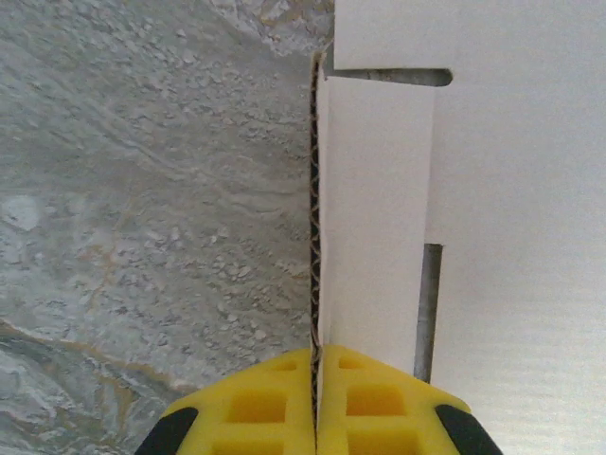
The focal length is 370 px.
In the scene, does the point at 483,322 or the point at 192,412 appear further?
the point at 483,322

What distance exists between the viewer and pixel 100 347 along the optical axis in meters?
0.112

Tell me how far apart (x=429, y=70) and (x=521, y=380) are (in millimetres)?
93

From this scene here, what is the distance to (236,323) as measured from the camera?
0.359 feet

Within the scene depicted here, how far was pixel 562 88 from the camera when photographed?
0.095 m

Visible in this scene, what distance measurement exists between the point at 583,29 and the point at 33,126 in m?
0.147

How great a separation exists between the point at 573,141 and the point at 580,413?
0.264 ft

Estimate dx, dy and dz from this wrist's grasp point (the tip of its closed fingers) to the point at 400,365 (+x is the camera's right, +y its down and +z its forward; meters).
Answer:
(0.026, 0.005, 0.015)

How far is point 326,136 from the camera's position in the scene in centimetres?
9.8

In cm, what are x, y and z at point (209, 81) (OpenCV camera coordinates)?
(-2.6, -3.9, 9.8)

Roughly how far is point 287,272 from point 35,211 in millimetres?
74

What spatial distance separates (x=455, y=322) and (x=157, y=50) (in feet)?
0.363

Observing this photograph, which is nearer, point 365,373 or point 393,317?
point 365,373

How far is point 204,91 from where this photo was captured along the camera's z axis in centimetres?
9.8

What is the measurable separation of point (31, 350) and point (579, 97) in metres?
0.172

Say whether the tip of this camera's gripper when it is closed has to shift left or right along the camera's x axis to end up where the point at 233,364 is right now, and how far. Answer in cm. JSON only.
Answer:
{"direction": "left", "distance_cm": 2.4}

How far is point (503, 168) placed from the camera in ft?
0.324

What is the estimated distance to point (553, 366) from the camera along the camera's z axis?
0.108 m

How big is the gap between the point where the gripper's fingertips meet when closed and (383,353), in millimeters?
25

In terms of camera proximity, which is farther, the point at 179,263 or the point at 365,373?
the point at 179,263

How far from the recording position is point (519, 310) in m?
0.105

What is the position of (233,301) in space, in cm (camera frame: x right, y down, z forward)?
(-2.2, 2.2, 10.8)

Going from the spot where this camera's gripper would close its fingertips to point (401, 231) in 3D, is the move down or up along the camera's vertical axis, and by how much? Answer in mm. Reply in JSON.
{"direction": "up", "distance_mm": 34}

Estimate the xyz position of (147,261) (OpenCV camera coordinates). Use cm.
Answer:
(-4.6, 1.0, 10.7)

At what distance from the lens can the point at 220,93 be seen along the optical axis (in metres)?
0.098
